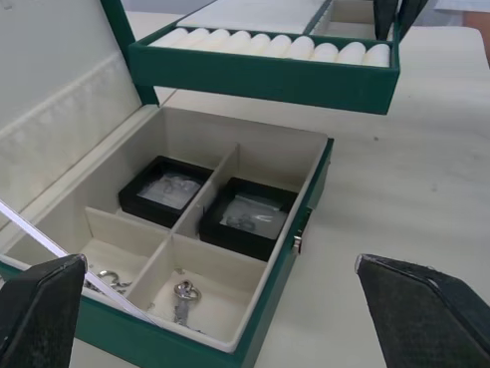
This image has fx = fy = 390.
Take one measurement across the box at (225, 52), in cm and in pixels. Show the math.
Actual size ≈ 19.0 cm
Edges: (128, 52), (398, 52)
Size in pixels = 398 − 128 = 270 px
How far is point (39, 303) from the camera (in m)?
0.070
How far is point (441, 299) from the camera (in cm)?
7.0
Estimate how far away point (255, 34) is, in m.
0.303
